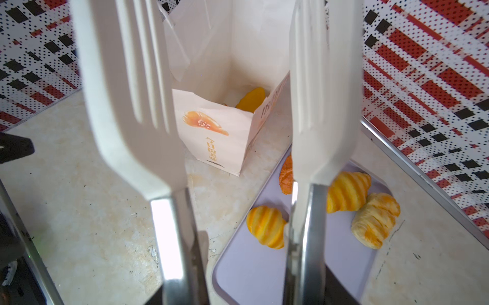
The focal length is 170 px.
Question: Measure the pale pastry @ (374,220) for me, longest side. Measure in millimeters. Use a full sentence.
Answer: The overall length of the pale pastry @ (374,220) works out to 112 mm.

Question: How far does the lilac tray @ (248,272) sit from the pale pastry @ (374,220), in millimeters? Use a full sentence.
Answer: The actual distance between the pale pastry @ (374,220) and the lilac tray @ (248,272) is close to 271 mm.

